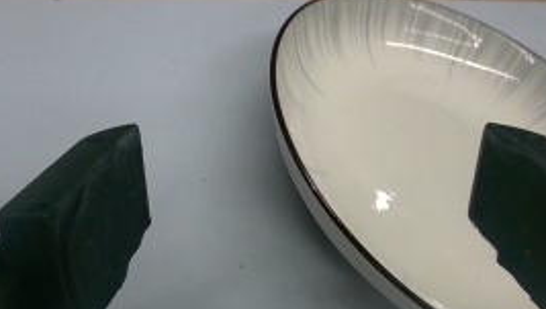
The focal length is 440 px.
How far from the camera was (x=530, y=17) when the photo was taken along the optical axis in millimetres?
362

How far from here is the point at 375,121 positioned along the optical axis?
20.5cm

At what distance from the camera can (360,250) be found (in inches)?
4.58

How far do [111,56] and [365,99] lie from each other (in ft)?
0.377

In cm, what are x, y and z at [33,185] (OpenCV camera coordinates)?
(-3.9, 0.5, 7.1)

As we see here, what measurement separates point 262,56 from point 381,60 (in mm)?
60

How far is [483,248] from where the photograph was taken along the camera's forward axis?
174 mm

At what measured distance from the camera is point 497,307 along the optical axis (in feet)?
0.514

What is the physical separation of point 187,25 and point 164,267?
0.405 feet

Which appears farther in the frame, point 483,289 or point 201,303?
point 483,289

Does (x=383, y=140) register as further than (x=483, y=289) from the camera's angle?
Yes

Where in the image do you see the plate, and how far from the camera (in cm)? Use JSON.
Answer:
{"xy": [420, 158], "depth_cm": 19.8}

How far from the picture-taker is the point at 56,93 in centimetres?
15.8

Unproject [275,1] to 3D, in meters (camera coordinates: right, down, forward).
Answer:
(0.001, -0.086, 0.251)

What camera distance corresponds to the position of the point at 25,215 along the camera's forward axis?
0.207 feet

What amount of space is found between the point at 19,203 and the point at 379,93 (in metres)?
0.183

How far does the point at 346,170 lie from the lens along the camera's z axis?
0.178 m

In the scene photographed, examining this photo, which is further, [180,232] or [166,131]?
[166,131]
